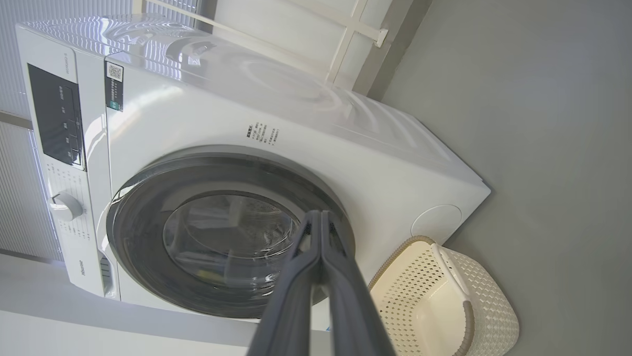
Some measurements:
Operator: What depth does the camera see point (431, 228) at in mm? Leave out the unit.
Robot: 538
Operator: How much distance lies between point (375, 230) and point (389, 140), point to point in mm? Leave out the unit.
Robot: 188
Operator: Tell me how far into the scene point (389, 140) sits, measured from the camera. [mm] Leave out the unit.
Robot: 485
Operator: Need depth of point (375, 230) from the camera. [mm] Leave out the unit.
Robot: 536
